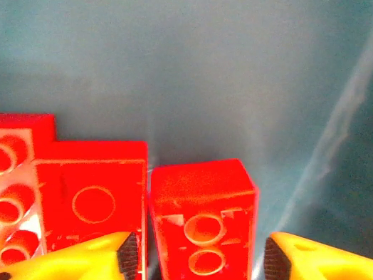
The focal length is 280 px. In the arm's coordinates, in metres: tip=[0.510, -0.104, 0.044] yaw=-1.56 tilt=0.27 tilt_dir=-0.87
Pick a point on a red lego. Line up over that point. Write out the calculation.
Red lego: pixel (201, 219)
Going straight down, the gripper lands at: (199, 242)
Gap right in the image ~ 0.001 m
Gap up in the image ~ 0.009 m
Image right, in the arm's axes = (cos(yaw), sin(yaw)) = (cos(-1.56), sin(-1.56)) = (0.011, -1.000)
Image up, in the arm's axes = (-sin(yaw), cos(yaw)) = (1.000, 0.011)
Move = gap right * image right + gap up * image up = 0.001 * (0.011, -1.000) + 0.009 * (1.000, 0.011) = (0.009, -0.001) m
Goal = tip + move = (0.510, -0.104) + (0.009, -0.001) = (0.519, -0.105) m
Distance to move = sqrt(0.009**2 + (-0.001)**2) = 0.009 m
Lined up before the move (within 0.02 m)? 0.009 < 0.02, so yes
